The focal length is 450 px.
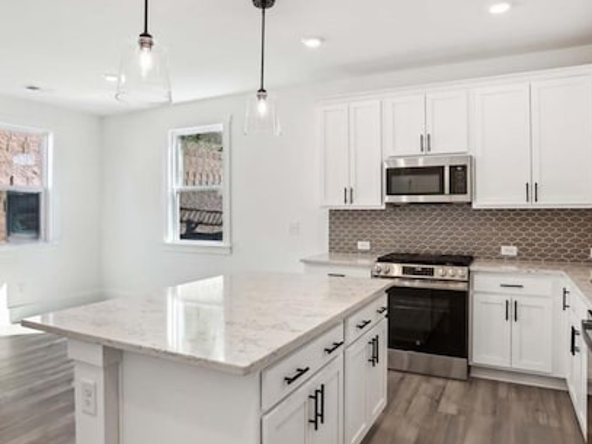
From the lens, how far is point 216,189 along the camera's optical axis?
547 cm

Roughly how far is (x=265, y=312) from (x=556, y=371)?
8.19 feet

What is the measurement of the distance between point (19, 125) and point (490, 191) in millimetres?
5191

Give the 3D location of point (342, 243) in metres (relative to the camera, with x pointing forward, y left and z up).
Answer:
(4.59, -0.47, -0.22)

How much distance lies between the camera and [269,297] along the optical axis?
230 centimetres

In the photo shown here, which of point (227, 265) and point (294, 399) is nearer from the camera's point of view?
point (294, 399)

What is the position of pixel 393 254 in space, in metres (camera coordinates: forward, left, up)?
(4.21, -0.91, -0.29)

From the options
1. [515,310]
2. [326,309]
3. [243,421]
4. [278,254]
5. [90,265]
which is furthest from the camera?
[90,265]

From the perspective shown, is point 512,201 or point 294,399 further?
point 512,201

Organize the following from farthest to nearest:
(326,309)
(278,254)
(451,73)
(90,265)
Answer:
(90,265), (278,254), (451,73), (326,309)

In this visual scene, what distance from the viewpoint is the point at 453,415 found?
2989mm

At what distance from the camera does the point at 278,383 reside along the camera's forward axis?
1607mm

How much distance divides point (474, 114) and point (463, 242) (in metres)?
1.15

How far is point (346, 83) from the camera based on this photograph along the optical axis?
14.9 ft

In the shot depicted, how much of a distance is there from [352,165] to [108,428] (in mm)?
3010

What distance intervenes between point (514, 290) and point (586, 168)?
3.46 feet

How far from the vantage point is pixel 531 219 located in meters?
3.84

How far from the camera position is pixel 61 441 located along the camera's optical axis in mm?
2651

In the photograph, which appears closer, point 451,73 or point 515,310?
point 515,310

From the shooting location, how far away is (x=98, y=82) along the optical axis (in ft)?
14.9

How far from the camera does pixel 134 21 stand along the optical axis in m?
3.08

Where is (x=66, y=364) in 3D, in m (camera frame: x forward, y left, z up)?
(3.81, 1.94, -1.20)

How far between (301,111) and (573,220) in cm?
273
